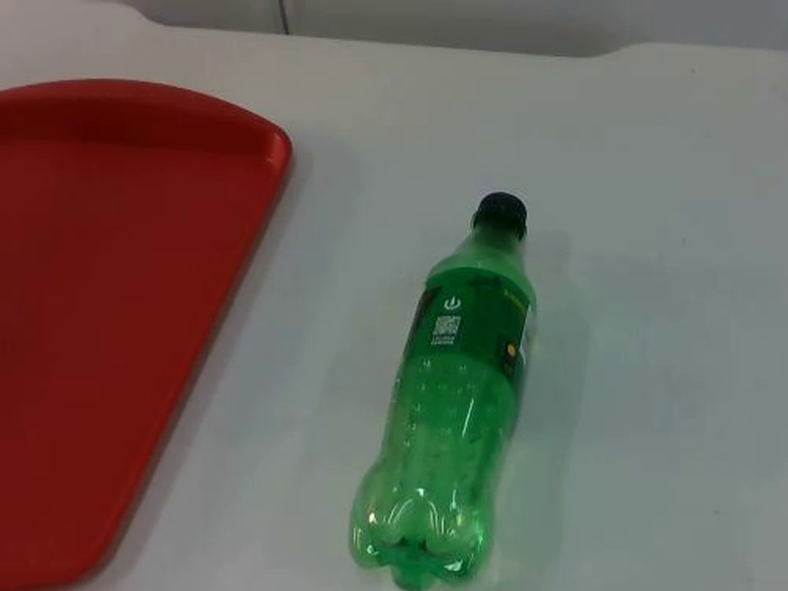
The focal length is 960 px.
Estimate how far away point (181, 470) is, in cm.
48.3
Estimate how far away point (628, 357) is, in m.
0.527
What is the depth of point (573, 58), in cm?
72.9
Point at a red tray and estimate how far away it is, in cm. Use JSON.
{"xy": [142, 187], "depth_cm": 62.9}
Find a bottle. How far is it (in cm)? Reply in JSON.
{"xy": [420, 522], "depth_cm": 40.9}
